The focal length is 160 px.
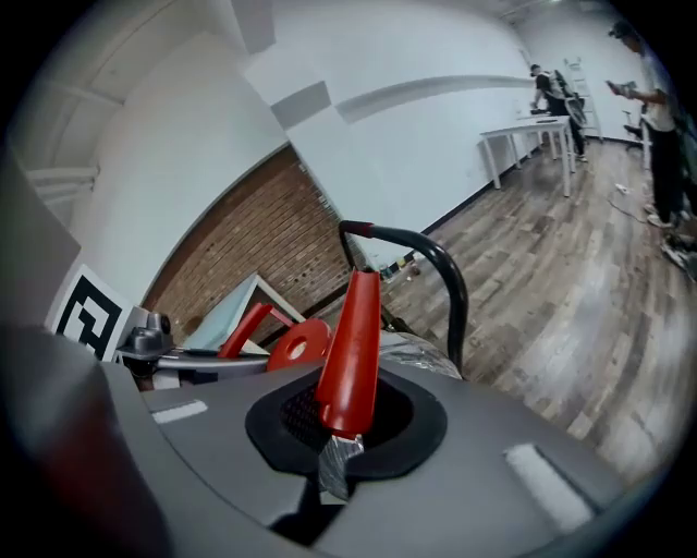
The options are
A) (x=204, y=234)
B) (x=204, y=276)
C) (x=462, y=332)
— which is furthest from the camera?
(x=204, y=276)

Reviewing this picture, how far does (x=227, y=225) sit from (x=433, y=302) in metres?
1.698

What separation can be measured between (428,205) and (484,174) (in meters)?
0.999

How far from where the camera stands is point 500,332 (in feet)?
2.106

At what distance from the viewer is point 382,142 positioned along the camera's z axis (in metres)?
1.162

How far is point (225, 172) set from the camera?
87.8 centimetres

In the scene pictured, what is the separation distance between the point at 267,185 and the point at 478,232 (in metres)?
1.828

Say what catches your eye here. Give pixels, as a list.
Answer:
- long white table [529,125]

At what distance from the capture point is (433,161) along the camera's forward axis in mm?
1323

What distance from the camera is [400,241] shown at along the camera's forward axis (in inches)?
9.66

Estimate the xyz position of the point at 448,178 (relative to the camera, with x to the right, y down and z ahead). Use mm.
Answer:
(1014, -1032, 1423)

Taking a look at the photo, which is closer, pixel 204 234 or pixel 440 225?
pixel 204 234

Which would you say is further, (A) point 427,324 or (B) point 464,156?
(B) point 464,156

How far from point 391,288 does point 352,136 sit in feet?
3.980

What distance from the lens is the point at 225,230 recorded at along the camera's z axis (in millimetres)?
1150

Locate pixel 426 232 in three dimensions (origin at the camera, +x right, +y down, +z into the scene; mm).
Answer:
(790, -463, 1612)

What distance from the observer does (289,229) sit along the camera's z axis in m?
1.299

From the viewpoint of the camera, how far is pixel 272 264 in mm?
1378
